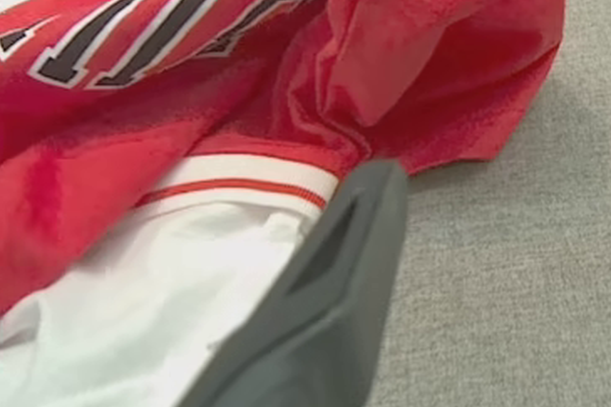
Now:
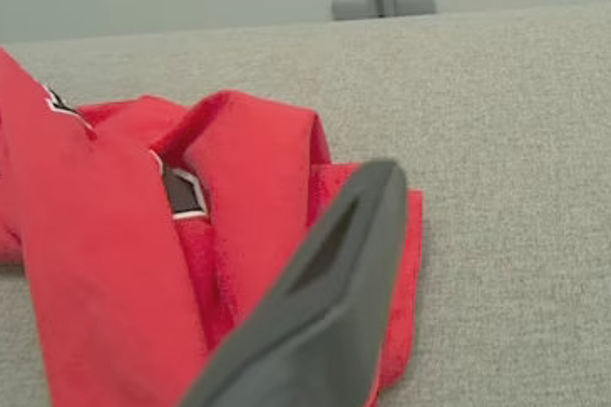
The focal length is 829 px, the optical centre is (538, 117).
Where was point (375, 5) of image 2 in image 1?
out of view
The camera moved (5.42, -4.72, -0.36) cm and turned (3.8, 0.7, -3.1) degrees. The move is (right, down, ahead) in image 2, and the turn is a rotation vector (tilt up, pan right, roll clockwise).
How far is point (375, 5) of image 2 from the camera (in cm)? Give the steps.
Match in image 1: out of view, so can't triangulate
Estimated depth: about 90.3 cm
